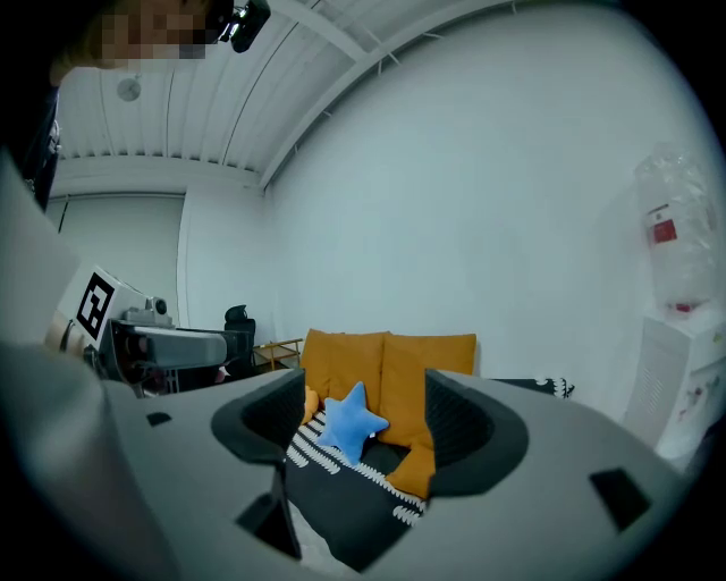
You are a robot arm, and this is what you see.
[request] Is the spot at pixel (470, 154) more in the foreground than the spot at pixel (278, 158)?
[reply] Yes.
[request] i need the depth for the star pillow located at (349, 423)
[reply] 59.4 centimeters.
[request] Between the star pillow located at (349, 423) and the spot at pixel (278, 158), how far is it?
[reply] 238.8 centimeters.
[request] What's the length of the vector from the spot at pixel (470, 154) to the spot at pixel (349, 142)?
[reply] 87.2 centimeters.
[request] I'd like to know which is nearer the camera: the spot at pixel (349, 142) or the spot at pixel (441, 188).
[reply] The spot at pixel (441, 188).
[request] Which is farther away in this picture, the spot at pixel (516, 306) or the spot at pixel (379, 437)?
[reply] The spot at pixel (379, 437).
